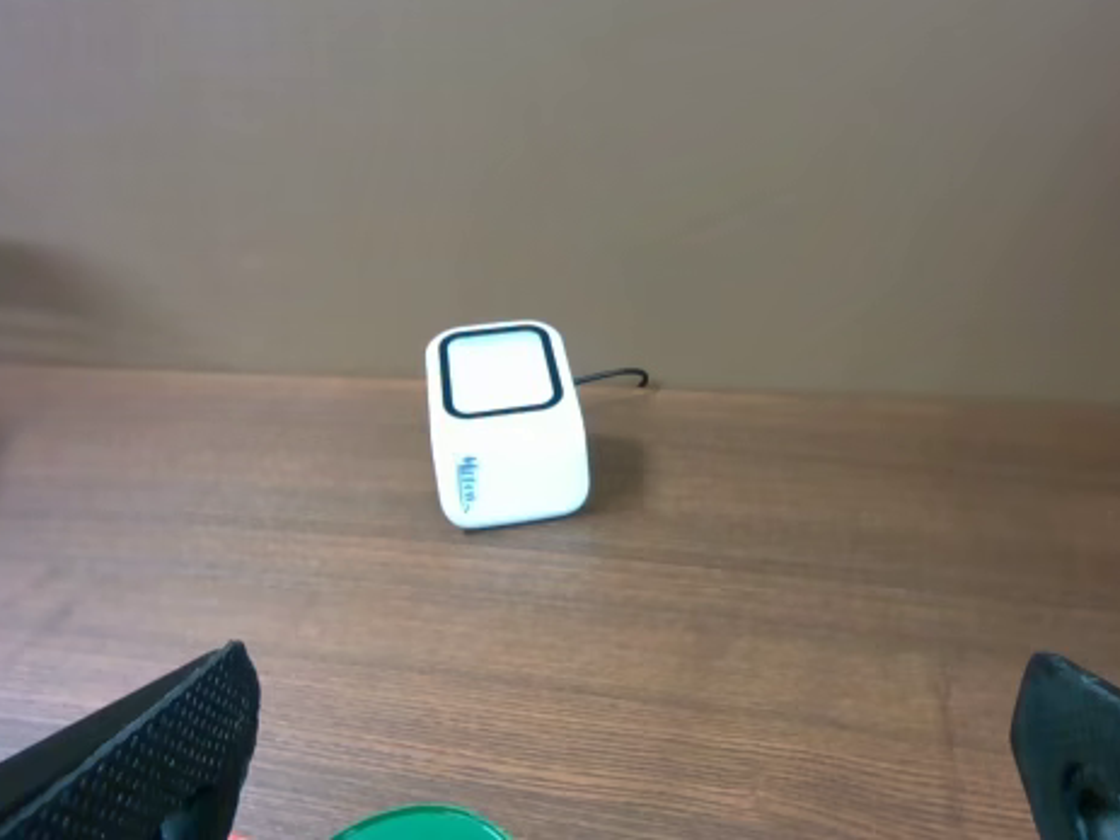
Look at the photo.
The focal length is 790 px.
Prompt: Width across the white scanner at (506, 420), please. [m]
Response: 0.089 meters

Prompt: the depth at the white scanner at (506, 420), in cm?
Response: 46.9 centimeters

